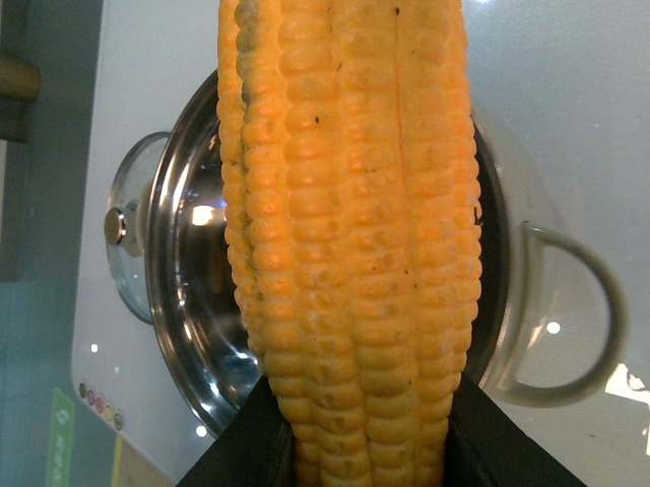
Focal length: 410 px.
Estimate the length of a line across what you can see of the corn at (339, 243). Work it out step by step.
Real size ≈ 4.4 cm
Opposite edges: (229, 243), (477, 243)
Apparent size = 477 − 229 = 248 px
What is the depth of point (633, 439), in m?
0.237
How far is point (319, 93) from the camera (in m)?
0.062
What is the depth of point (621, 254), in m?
0.239
